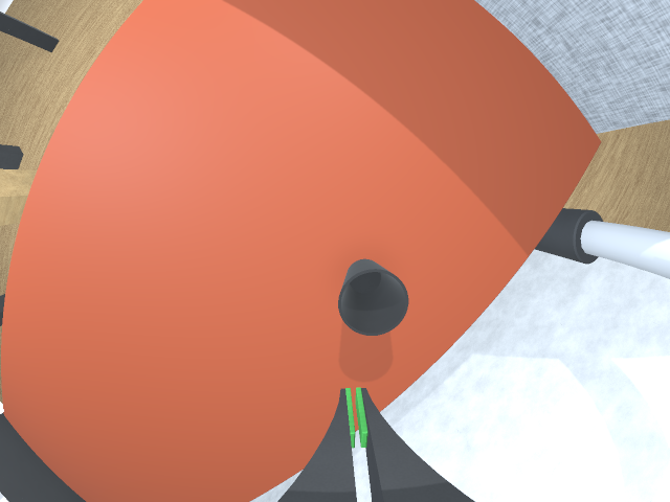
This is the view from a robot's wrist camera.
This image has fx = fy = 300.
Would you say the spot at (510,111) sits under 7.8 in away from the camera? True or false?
False.
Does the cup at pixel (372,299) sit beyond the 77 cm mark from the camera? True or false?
False.
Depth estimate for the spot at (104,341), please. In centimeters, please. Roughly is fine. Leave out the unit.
43
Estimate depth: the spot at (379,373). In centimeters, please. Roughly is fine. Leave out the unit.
42
